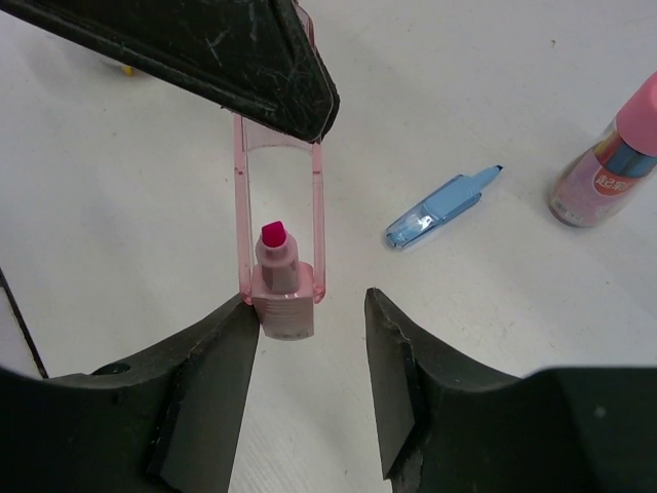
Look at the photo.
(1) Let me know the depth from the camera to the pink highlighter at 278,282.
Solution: 4 inches
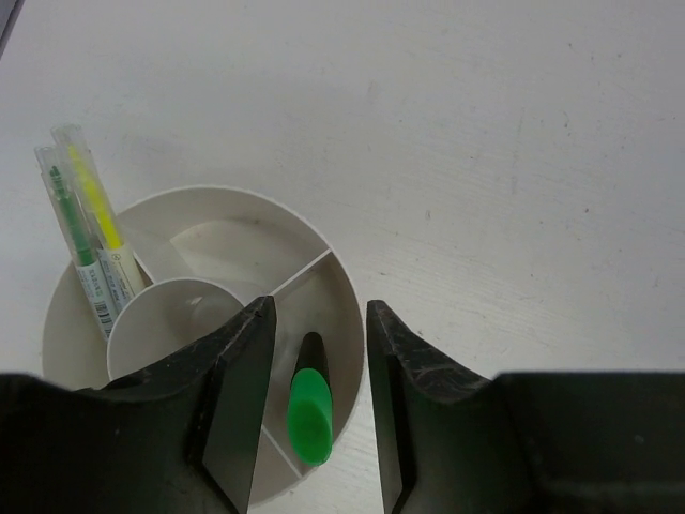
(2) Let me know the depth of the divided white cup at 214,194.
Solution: 8 inches
